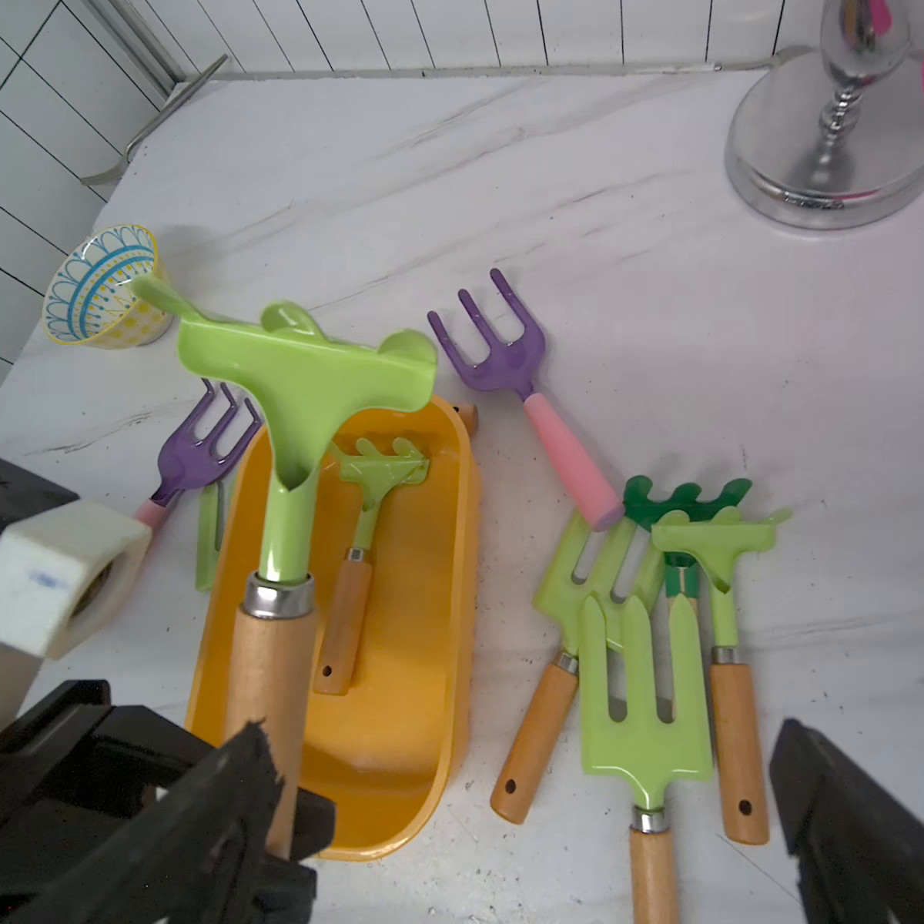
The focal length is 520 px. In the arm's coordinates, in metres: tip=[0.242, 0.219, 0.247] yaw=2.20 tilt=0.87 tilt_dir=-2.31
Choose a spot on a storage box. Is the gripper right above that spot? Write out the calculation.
Storage box: pixel (461, 560)
Where the gripper would land: (623, 710)
Error right in the picture ≈ -0.083 m
Error up in the picture ≈ 0.074 m
Picture right, in the arm's axes = (cos(yaw), sin(yaw)) = (cos(2.20), sin(2.20)) = (-0.589, 0.808)
Picture up, in the arm's axes = (-sin(yaw), cos(yaw)) = (-0.808, -0.589)
Move = error right * picture right + error up * picture up = -0.083 * (-0.589, 0.808) + 0.074 * (-0.808, -0.589) = (-0.011, -0.111) m
Goal = tip + move = (0.242, 0.219) + (-0.011, -0.111) = (0.231, 0.108) m
Length of the move = sqrt((-0.011)^2 + (-0.111)^2) = 0.112 m
Lined up (within 0.02 m)? 0.112 >= 0.02, so no
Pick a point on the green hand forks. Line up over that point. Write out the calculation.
Green hand forks: pixel (642, 702)
Where the gripper would land: (623, 710)
Error right in the picture ≈ 0.012 m
Error up in the picture ≈ 0.005 m
Picture right, in the arm's axes = (cos(yaw), sin(yaw)) = (cos(2.20), sin(2.20)) = (-0.589, 0.808)
Picture up, in the arm's axes = (-sin(yaw), cos(yaw)) = (-0.808, -0.589)
Move = error right * picture right + error up * picture up = 0.012 * (-0.589, 0.808) + 0.005 * (-0.808, -0.589) = (-0.011, 0.007) m
Goal = tip + move = (0.242, 0.219) + (-0.011, 0.007) = (0.231, 0.226) m
Length of the move = sqrt((-0.011)^2 + 0.007^2) = 0.013 m
Lined up before moving (within 0.02 m)? 0.013 < 0.02, so yes
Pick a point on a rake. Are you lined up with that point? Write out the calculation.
Rake: pixel (299, 383)
Where the gripper would land: (623, 710)
Error right in the picture ≈ -0.076 m
Error up in the picture ≈ 0.090 m
Picture right, in the arm's axes = (cos(yaw), sin(yaw)) = (cos(2.20), sin(2.20)) = (-0.589, 0.808)
Picture up, in the arm's axes = (-sin(yaw), cos(yaw)) = (-0.808, -0.589)
Move = error right * picture right + error up * picture up = -0.076 * (-0.589, 0.808) + 0.090 * (-0.808, -0.589) = (-0.028, -0.114) m
Goal = tip + move = (0.242, 0.219) + (-0.028, -0.114) = (0.214, 0.105) m
Length of the move = sqrt((-0.028)^2 + (-0.114)^2) = 0.117 m
Lined up (within 0.02 m)? 0.117 >= 0.02, so no
